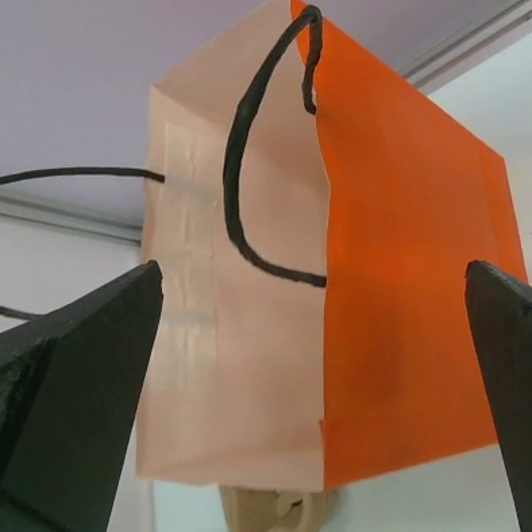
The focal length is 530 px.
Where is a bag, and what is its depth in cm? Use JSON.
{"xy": [384, 397], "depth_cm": 20.9}
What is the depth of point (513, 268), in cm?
38.3
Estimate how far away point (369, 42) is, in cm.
53.5
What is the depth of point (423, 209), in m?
0.271
